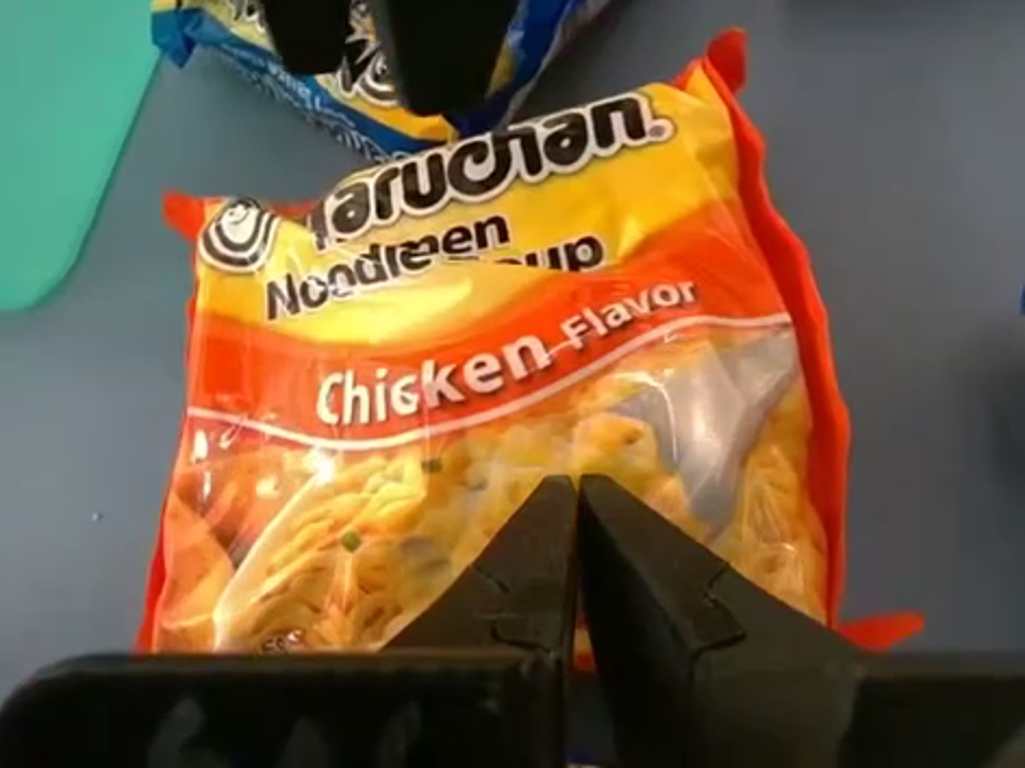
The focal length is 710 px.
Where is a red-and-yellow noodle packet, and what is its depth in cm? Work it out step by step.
Pixel: (424, 369)
Edge pixels: (190, 359), (823, 326)
Span in the image = √((823 − 190)² + (359 − 326)²) = 634 px
Actual span ≈ 11.1 cm
Depth = focal length × actual span ÷ span in the image = 710 × 11.1 ÷ 634 = 12.4 cm
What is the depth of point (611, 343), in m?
0.110
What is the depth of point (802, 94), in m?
0.146
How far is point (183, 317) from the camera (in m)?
0.173
